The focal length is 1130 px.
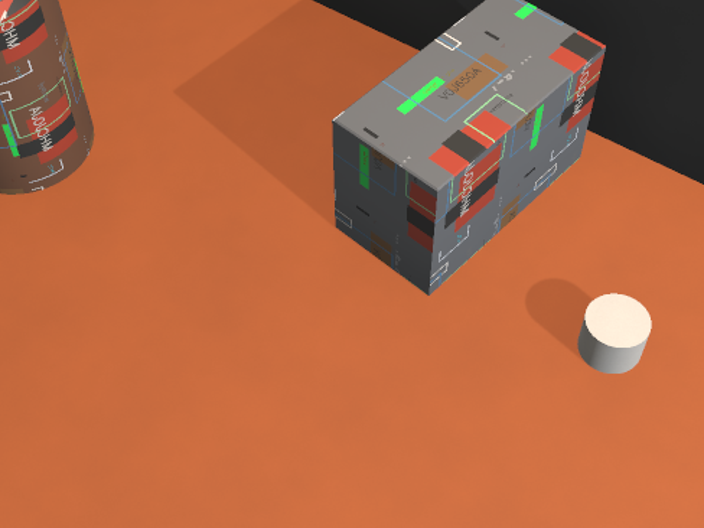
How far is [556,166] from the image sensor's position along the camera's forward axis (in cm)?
55.4

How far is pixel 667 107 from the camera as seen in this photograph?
0.543 meters

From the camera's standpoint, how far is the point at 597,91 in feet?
1.845

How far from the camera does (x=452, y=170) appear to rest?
0.469 meters

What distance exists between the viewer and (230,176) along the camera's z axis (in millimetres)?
569

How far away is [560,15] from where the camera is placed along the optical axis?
54.3cm

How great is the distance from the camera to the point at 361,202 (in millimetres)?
515

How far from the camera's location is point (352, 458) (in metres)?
0.476
